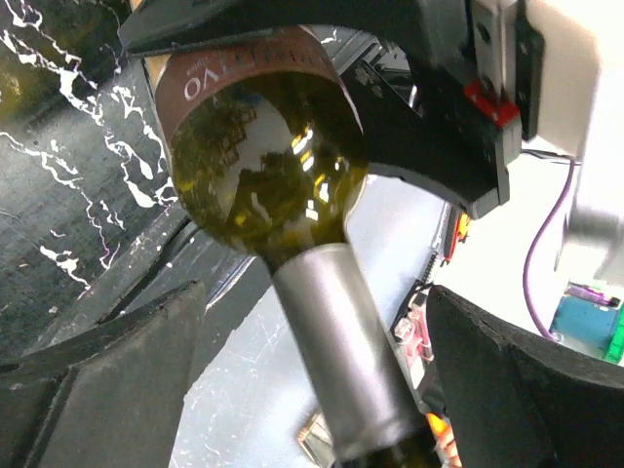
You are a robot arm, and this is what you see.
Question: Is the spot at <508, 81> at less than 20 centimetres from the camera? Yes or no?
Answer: yes

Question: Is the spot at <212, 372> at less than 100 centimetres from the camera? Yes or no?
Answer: yes

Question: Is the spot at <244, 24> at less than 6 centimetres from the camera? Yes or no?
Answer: no

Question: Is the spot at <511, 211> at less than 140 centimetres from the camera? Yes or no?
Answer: yes

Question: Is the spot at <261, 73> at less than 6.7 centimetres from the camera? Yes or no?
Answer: no

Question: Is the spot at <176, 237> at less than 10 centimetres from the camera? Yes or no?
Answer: no

